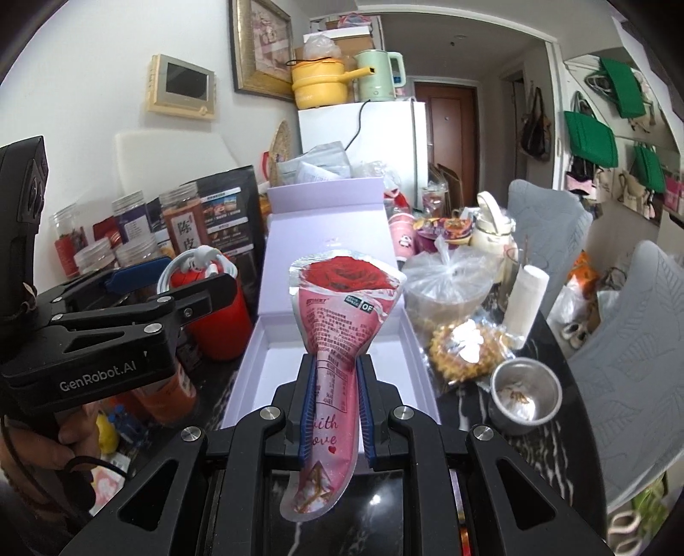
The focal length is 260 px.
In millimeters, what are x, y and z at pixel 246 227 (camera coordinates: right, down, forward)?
(-155, -110, 423)

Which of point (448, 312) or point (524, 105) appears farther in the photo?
point (524, 105)

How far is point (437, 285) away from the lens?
353mm

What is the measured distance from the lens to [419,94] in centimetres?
280.7

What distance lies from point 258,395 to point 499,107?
3557 mm

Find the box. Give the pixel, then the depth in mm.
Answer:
(278, 368), 370 mm

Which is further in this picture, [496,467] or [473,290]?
[473,290]

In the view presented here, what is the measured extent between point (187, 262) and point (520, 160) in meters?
3.150

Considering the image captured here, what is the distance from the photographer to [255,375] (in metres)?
0.341

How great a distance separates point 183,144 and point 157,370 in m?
0.621

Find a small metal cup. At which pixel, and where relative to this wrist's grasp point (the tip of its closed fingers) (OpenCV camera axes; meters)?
[524, 394], offset (0.240, 0.094, 0.128)

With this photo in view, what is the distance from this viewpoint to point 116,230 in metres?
0.336

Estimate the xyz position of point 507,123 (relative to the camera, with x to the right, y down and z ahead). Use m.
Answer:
(1.949, -1.922, 2.065)

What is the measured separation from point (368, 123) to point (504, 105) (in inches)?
102.42

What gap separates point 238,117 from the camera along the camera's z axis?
2.150ft

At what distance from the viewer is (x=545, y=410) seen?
0.212 m

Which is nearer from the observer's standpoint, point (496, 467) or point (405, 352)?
point (496, 467)

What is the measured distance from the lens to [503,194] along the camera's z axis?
2.575m

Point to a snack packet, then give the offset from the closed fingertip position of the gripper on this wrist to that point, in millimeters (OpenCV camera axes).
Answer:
[466,347], offset (168, 35, 179)

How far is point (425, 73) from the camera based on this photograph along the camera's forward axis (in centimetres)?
251.4
